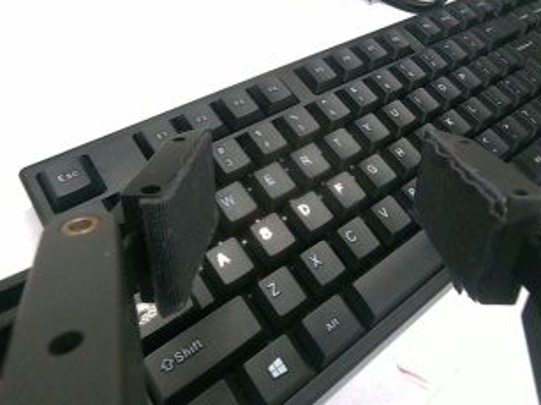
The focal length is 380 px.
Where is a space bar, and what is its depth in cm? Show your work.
Location: (383, 287)
Endpoints: (380, 262), (407, 295)
Span in pixels = √((407 - 380)² + (295 - 262)²) = 43 px
True span ≈ 1.6 cm
Depth = focal length · true span / span in pixels = 380 · 1.6 / 43 = 14.1 cm
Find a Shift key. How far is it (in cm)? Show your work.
Location: (201, 351)
Endpoints: (186, 331), (213, 372)
Span in pixels = √((213 - 186)² + (372 - 331)²) = 49 px
True span ≈ 1.5 cm
Depth = focal length · true span / span in pixels = 380 · 1.5 / 49 = 11.6 cm
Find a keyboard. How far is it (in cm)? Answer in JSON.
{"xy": [501, 69], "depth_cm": 22.3}
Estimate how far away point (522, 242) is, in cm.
7.5
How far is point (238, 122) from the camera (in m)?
0.168
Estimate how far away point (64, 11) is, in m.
0.211
